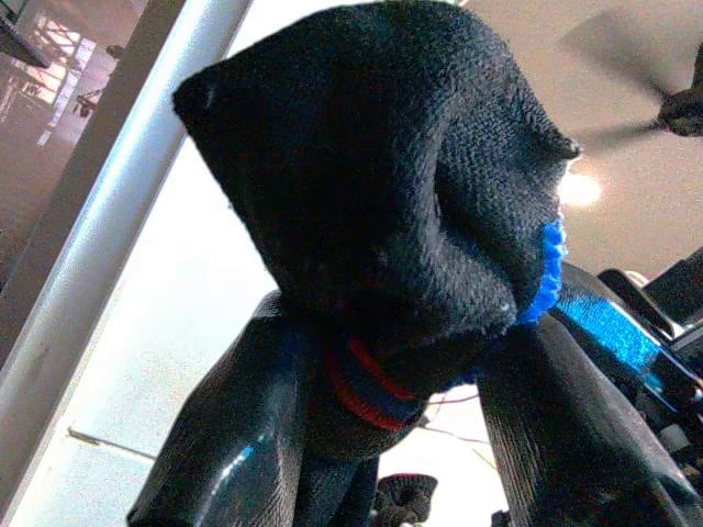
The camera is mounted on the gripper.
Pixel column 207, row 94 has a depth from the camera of 0.06 m.
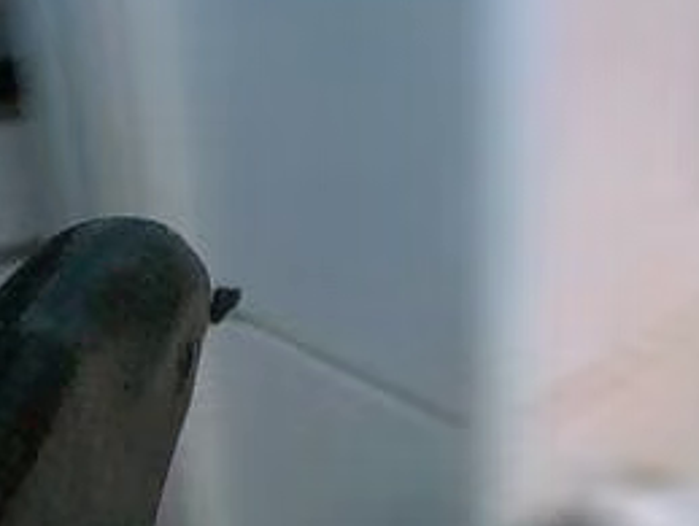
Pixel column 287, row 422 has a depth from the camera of 0.37 m.
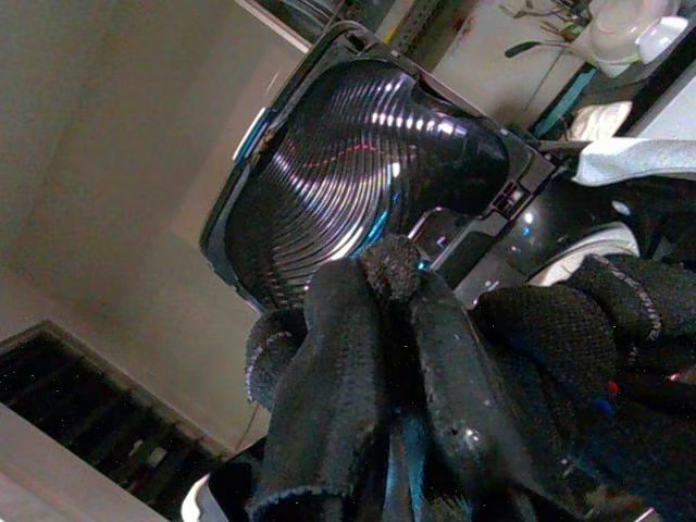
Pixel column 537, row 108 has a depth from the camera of 1.20 m.
